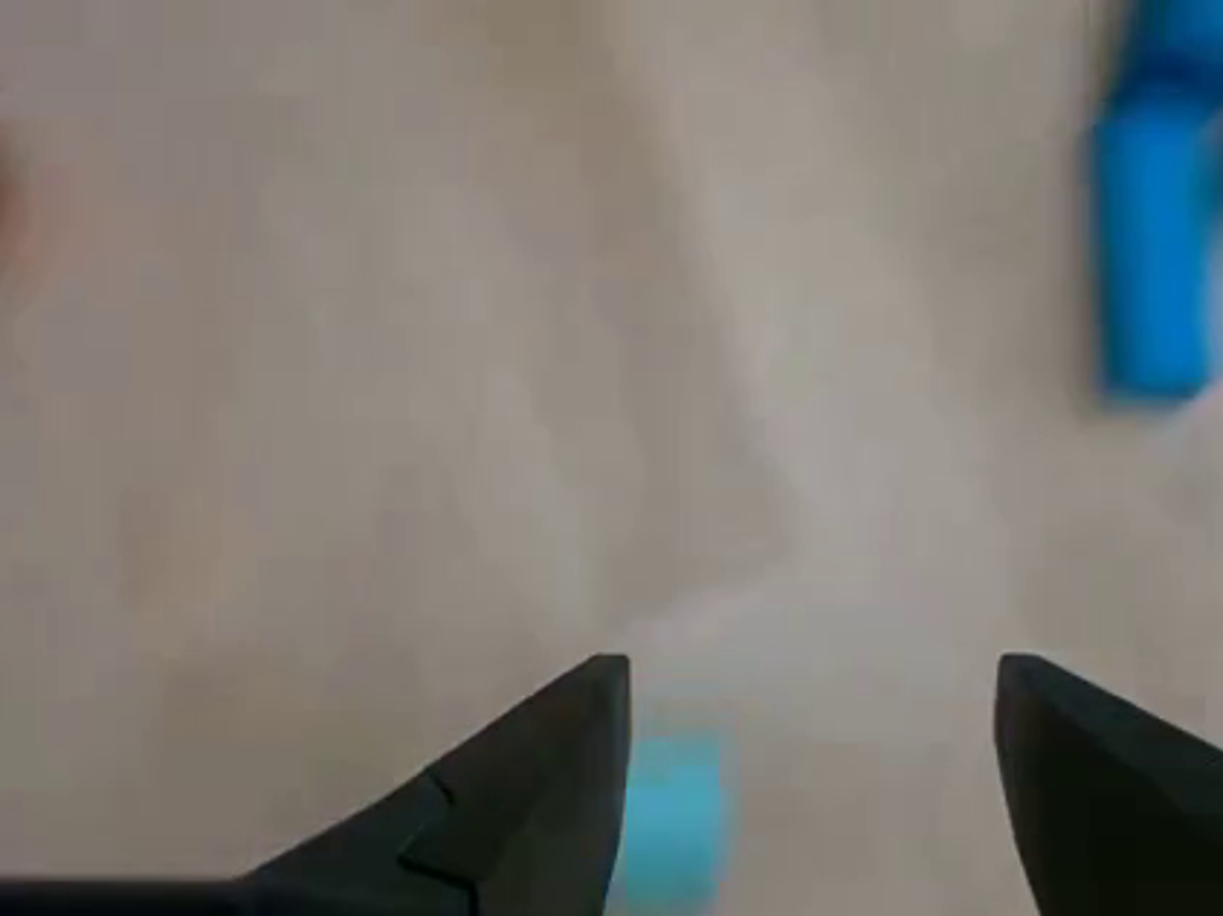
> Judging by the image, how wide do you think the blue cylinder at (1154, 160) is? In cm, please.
Around 2.9cm.
